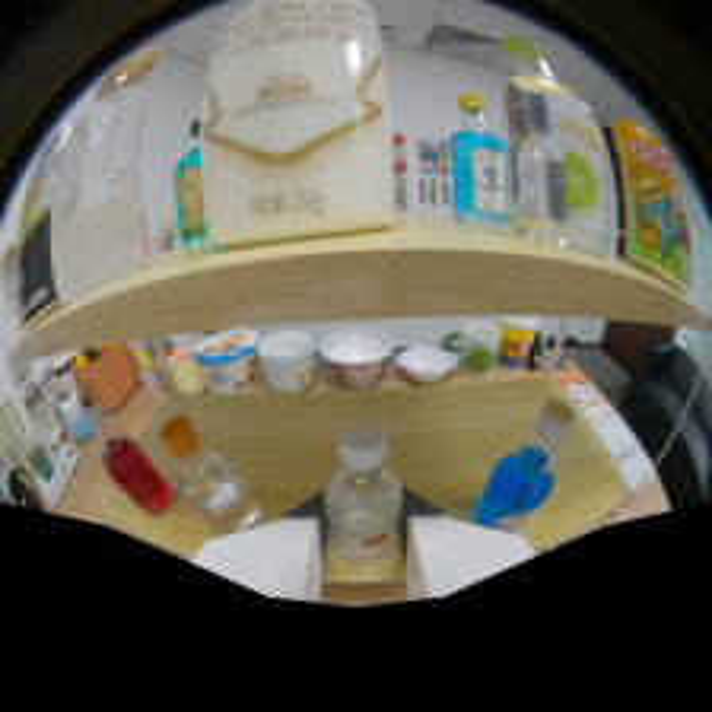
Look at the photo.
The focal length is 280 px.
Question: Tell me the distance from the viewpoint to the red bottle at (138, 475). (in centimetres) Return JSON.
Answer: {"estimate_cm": 13.3}

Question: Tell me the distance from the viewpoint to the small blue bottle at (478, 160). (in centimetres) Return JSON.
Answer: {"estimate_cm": 11.7}

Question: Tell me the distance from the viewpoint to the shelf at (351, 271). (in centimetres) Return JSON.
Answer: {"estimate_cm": 3.8}

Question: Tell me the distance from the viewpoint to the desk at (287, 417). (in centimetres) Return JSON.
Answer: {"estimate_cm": 25.8}

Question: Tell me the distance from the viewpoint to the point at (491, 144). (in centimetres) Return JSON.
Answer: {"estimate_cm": 10.9}

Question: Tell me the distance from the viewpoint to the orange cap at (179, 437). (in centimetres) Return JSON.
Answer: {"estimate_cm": 10.3}

